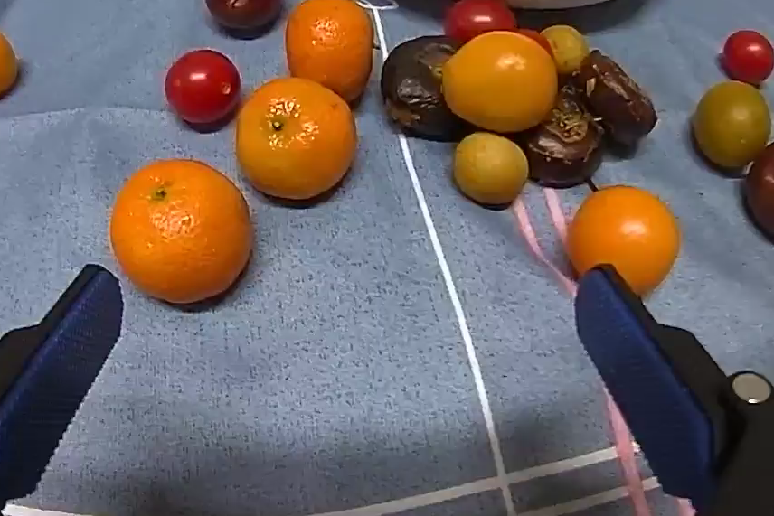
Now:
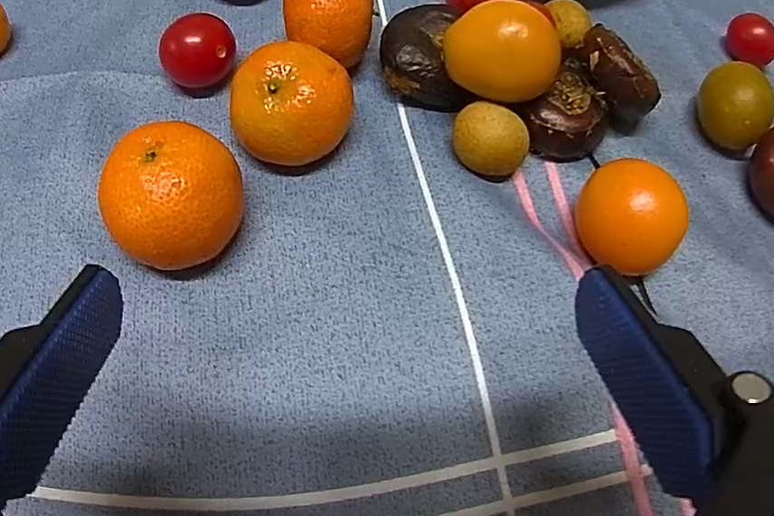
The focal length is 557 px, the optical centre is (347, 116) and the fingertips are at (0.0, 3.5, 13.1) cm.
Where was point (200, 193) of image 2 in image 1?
[209, 229]
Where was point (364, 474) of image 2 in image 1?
[373, 495]
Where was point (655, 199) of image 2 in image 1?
[648, 224]
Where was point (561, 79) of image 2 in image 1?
[558, 107]
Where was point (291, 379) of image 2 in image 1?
[300, 406]
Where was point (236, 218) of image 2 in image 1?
[244, 252]
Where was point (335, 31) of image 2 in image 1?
[336, 65]
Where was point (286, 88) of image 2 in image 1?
[290, 124]
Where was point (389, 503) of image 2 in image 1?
out of view
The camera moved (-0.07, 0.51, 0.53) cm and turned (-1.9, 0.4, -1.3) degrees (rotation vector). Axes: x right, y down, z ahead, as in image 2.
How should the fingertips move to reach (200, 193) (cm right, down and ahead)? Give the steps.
Same point in image 1: (209, 229)
Lens distortion: too large to triangulate
Estimated depth ~ 15.0 cm
Right of the camera = (x - centre x) * depth / focal length = (200 - 347) * 15.0 / 557 = -4.0 cm
Down from the camera = (y - centre y) * depth / focal length = (193 - 116) * 15.0 / 557 = 2.1 cm
From the fingertips = (right, down, depth) - fingertips = (-4.0, 2.1, 15.0) - (0.0, 3.5, 13.1) = (-4.0, -1.4, 1.9) cm
Would closing now pinch that exact spot? no
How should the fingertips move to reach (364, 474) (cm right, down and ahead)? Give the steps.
Same point in image 1: (373, 495)
Lens distortion: too large to triangulate
Estimated depth ~ 12.6 cm
Right of the camera ~ 0.5 cm
Down from the camera ~ 9.5 cm
From the fingertips = (right, down, depth) - fingertips = (0.5, 9.5, 12.6) - (0.0, 3.5, 13.1) = (0.5, 6.0, -0.5) cm
Would closing now pinch that exact spot? no
